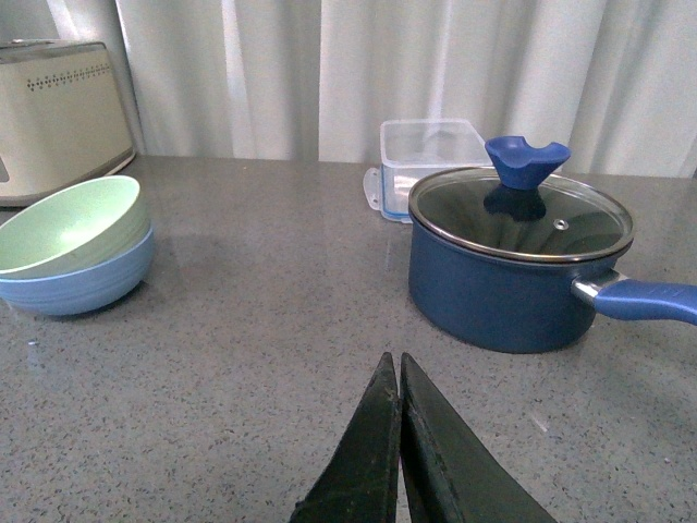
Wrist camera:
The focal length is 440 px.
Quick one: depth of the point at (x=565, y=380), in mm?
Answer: Approx. 297 millimetres
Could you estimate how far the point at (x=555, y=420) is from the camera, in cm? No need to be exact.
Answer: Approx. 27 centimetres
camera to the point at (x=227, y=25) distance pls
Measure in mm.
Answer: Approx. 618 millimetres
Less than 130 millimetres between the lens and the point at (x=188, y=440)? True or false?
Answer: False
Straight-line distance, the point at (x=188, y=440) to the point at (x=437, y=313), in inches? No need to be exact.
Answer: Approx. 8 inches
